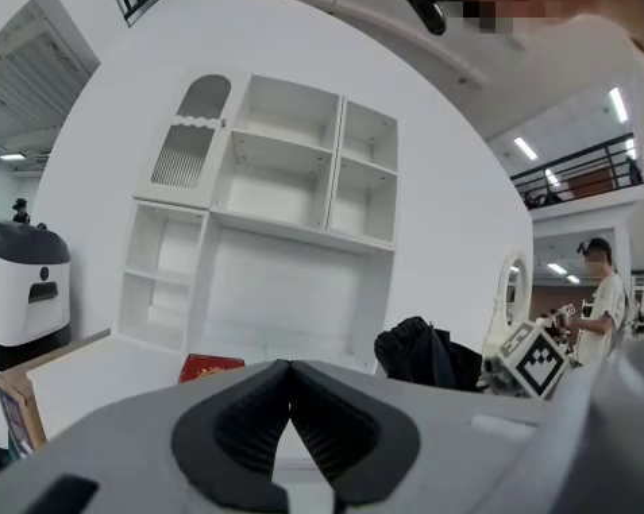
[request] Camera-to-spot at pixel (189,143) range? Use a full sentence.
[reply] In camera coordinates, the spot at pixel (189,143) has a depth of 0.577 m.
[request] How far from the camera would you say the spot at pixel (162,166) is? Use a full sentence.
[reply] The camera sees the spot at pixel (162,166) at a depth of 0.546 m.
[request] camera to the spot at pixel (397,170) distance pls
Use a full sentence.
[reply] The spot at pixel (397,170) has a depth from the camera of 0.833 m.
